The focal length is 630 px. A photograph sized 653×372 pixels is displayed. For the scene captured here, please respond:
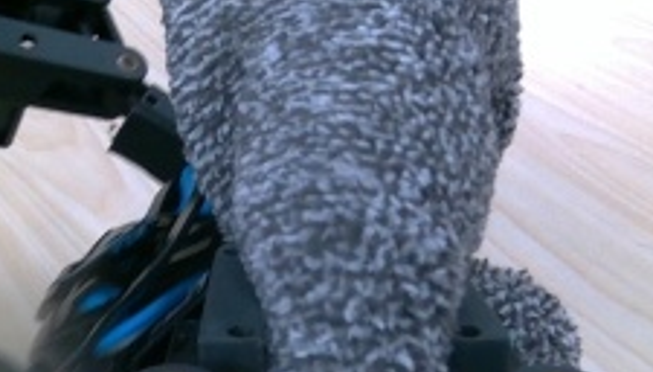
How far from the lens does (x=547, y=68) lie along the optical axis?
0.327 metres

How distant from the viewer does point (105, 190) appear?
30.8 cm

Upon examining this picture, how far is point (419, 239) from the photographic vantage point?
0.075m

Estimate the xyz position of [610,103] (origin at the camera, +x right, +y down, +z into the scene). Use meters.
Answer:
(0.130, -0.037, 0.308)

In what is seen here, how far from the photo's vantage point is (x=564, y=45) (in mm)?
335

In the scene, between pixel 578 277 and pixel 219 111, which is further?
pixel 578 277

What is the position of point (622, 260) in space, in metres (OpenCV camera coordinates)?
(0.116, 0.030, 0.257)

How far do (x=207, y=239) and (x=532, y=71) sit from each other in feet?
0.783

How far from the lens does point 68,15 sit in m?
0.153

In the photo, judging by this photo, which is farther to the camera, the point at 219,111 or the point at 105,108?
the point at 105,108

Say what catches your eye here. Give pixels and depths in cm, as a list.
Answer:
- grey cloth (355, 164): 7.6 cm

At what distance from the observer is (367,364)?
0.069 metres

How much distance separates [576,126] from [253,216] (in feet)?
0.842

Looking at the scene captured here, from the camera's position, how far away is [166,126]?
0.155 meters

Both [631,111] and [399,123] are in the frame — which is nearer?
[399,123]

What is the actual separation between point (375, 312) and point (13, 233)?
275 millimetres

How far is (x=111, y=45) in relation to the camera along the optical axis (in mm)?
152
